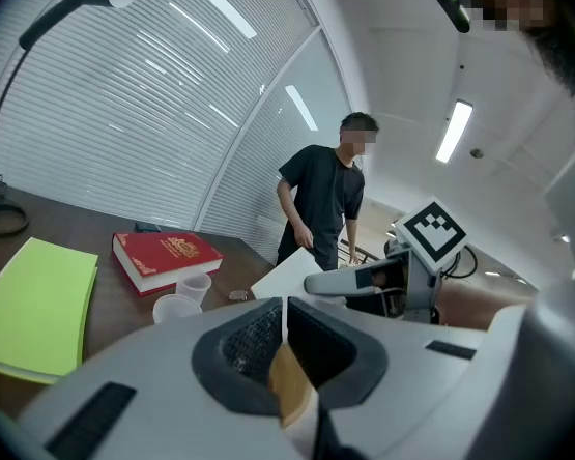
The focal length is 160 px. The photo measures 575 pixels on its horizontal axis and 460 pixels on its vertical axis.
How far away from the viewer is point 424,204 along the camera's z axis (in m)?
0.138

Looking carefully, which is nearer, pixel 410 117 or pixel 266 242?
pixel 266 242

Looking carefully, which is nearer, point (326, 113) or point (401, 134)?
point (326, 113)

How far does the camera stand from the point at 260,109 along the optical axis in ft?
2.253

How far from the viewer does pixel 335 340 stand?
0.062m

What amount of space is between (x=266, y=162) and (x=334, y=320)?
95.3cm

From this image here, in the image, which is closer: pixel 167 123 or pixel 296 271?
pixel 296 271

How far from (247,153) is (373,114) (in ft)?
7.744

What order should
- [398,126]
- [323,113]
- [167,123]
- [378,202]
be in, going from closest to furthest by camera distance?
[167,123], [323,113], [398,126], [378,202]

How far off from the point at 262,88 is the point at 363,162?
228.9 centimetres

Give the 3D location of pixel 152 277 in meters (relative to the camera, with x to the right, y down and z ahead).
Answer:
(-0.255, 0.092, 0.236)

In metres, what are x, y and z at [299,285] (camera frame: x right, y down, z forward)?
(0.014, 0.064, 0.175)

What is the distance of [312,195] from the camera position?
853 millimetres

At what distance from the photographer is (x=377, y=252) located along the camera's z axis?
394.2cm

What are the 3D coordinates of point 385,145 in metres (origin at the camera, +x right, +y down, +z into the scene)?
(1.900, -1.609, 2.484)

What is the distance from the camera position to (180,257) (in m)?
0.333

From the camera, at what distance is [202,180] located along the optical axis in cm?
65.4

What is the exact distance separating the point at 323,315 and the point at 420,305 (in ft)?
0.354

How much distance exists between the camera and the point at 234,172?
0.766m

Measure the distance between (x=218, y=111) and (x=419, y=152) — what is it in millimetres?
3306

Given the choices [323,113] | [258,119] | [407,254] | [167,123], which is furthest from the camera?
[323,113]

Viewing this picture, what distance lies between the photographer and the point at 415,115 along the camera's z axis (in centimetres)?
154.7

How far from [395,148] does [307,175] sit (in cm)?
281.6
